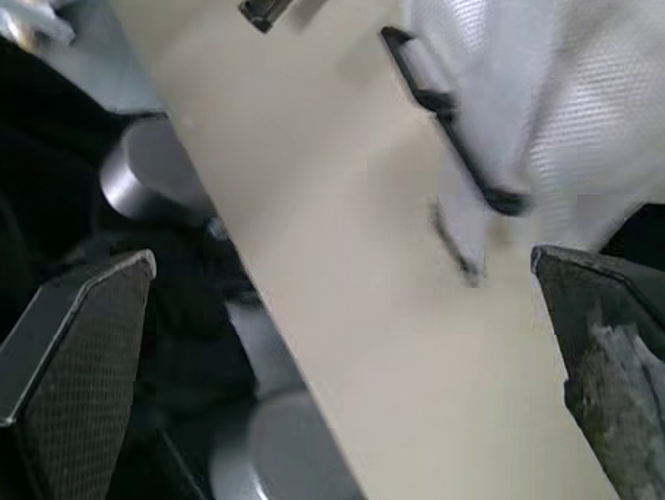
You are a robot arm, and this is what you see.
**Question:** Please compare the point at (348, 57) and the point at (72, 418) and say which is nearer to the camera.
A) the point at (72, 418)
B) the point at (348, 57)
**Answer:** A

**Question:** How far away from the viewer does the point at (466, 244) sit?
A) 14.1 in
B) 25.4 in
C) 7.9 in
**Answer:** C

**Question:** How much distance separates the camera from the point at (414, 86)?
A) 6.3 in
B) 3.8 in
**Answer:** A

